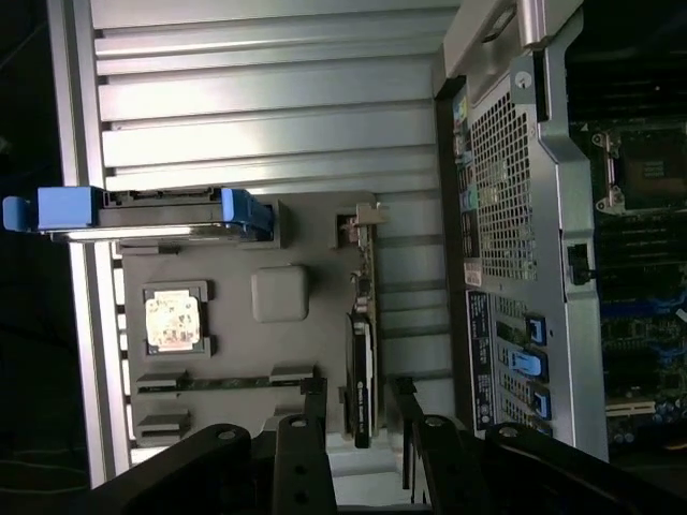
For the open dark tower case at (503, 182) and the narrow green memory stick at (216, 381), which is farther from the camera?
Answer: the narrow green memory stick
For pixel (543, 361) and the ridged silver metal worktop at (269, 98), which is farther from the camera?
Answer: the ridged silver metal worktop at (269, 98)
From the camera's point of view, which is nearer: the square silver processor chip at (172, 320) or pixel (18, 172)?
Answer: the square silver processor chip at (172, 320)
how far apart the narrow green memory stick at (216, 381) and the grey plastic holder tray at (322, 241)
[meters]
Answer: 0.148 metres
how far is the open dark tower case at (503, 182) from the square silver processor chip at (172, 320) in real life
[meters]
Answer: 0.272 metres
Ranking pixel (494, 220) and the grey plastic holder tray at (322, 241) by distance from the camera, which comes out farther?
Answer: the grey plastic holder tray at (322, 241)
